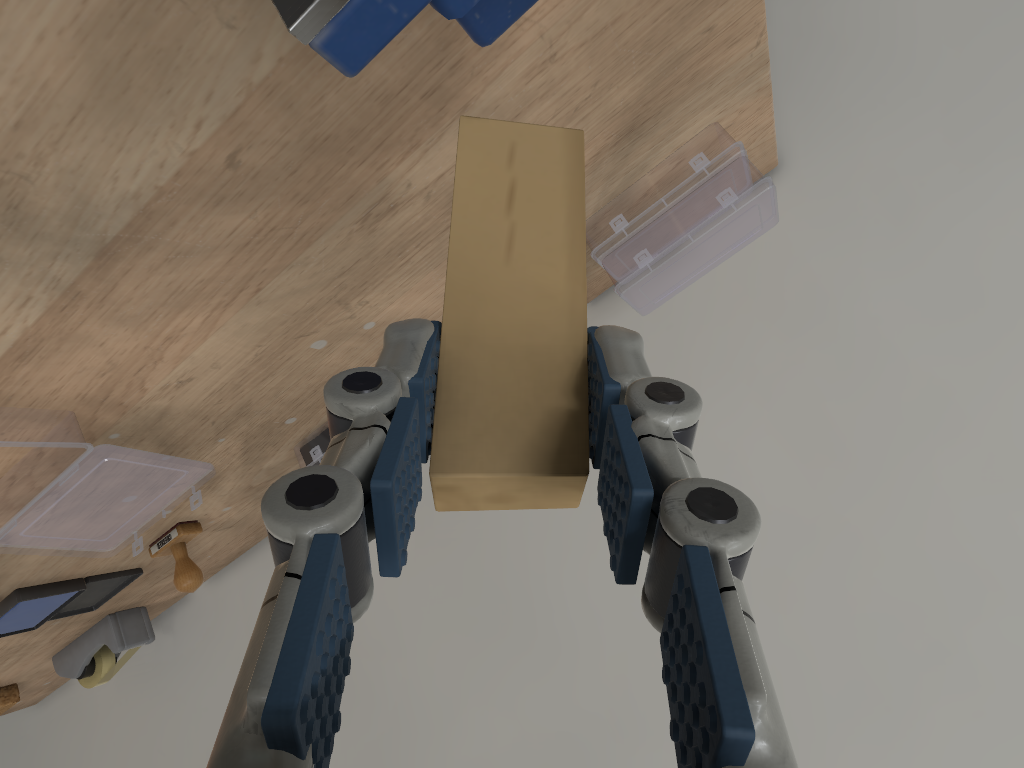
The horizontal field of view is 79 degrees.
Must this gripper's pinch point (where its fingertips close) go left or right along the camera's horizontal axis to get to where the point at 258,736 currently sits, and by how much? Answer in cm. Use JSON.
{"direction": "left", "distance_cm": 2.8}

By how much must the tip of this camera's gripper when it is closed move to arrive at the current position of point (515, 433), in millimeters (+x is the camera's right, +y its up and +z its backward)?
(1, -6, 4)

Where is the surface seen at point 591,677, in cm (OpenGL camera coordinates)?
(9.2, -34.1, -72.8)

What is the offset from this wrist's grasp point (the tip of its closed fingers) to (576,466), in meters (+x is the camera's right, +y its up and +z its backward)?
(0.014, -0.013, 0.006)

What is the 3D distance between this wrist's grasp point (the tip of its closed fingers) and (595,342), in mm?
24

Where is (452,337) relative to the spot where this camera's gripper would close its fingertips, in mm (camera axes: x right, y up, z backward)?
(-14, 15, -4)

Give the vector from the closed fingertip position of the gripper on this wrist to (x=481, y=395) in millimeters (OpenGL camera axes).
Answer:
(-7, 2, 2)

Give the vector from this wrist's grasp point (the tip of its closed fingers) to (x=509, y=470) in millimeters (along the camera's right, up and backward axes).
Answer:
(-1, -14, 8)

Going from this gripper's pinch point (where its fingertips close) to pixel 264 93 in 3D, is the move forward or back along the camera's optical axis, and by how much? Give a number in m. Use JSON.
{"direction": "forward", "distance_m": 0.176}

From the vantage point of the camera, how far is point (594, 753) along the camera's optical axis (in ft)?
2.354

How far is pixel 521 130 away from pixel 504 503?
0.099 m

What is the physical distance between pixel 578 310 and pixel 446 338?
0.032 m

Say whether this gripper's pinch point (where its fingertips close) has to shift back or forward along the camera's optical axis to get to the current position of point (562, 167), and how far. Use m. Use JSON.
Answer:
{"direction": "forward", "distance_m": 0.025}

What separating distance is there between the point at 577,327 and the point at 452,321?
0.029 m

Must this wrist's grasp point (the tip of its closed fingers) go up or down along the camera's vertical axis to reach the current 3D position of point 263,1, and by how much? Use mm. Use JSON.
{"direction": "up", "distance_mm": 174}

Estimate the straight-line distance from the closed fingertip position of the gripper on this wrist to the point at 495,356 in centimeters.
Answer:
1.1

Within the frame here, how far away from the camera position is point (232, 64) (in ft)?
0.967

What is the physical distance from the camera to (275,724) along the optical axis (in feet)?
0.217

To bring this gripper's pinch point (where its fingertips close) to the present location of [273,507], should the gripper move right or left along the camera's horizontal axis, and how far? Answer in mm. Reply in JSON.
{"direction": "left", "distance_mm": 35}

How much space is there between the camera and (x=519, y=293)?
149mm
